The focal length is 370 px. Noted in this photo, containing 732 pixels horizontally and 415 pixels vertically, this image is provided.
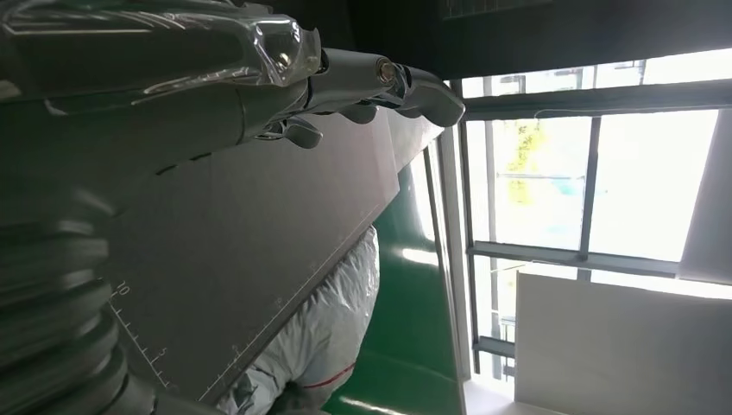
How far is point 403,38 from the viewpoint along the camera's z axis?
312mm

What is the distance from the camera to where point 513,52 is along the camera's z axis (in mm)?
277

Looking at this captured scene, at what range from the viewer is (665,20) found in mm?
226

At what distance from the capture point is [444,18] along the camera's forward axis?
28.7 centimetres

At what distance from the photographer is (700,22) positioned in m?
0.22
